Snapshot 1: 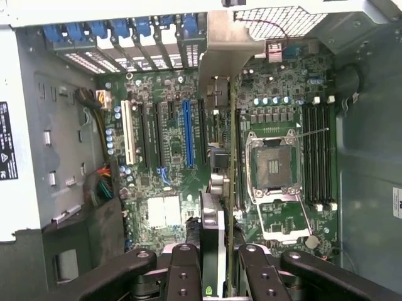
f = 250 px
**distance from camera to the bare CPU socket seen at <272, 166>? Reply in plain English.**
Somewhere near 34.8 cm.

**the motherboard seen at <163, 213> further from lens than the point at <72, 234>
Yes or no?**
yes

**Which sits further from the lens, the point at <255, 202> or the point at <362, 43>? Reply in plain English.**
The point at <255, 202> is the farther one.

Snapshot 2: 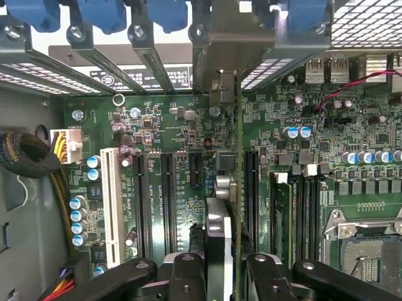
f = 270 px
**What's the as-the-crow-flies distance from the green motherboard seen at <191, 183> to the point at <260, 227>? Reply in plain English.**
They're about 6.4 cm apart.

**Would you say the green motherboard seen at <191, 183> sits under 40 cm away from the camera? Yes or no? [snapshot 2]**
yes

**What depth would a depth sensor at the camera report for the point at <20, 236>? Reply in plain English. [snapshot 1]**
It's 20.5 cm away.

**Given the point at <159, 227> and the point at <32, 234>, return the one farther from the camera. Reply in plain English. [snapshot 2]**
Farther: the point at <159, 227>

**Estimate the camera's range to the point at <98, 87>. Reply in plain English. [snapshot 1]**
That's 33.9 cm.

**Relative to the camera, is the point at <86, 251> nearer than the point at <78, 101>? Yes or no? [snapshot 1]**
yes

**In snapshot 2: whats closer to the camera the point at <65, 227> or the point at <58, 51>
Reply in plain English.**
The point at <58, 51>, by the look of it.

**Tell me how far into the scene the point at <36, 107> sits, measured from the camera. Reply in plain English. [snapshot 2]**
Around 17.5 cm.

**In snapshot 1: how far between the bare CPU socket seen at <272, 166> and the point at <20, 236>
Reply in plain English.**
Looks like 29.6 cm.

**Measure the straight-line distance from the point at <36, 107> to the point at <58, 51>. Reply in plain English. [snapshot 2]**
Around 9.3 cm.

